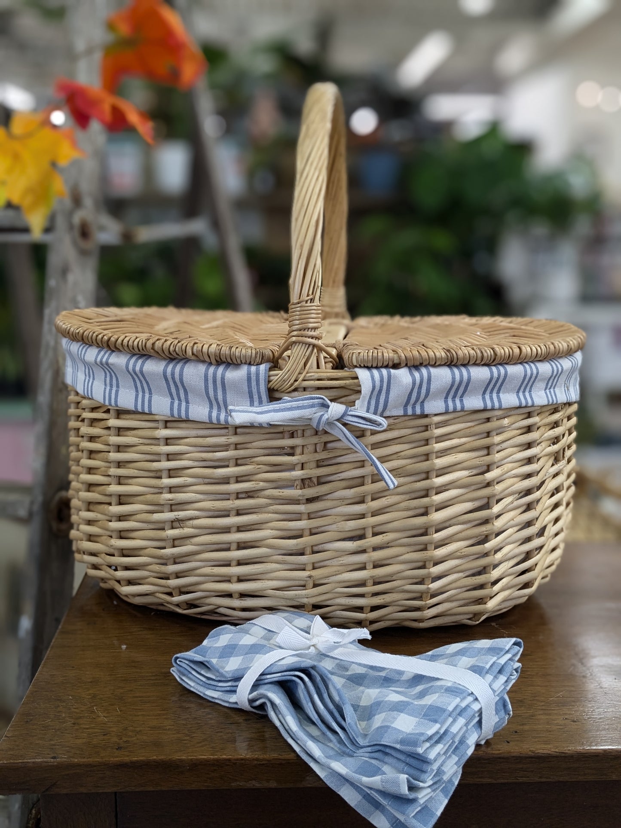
**Question:** Before I do anything, I need to know how wide the wicker picnic basket is. I need it in cm.
**Answer:** 39.8

**Question:** Estimate the distance from the camera to the blue striped fabric liner at column 249, row 385. I need it in cm.
**Answer:** 87.8

**Question:** The blue striped fabric liner at column 249, row 385, length end to end? I need it in cm.
**Answer:** 37.8

**Question:** What's the z-distance of the basket handle from the camera? I need it in cm.
**Answer:** 89.3

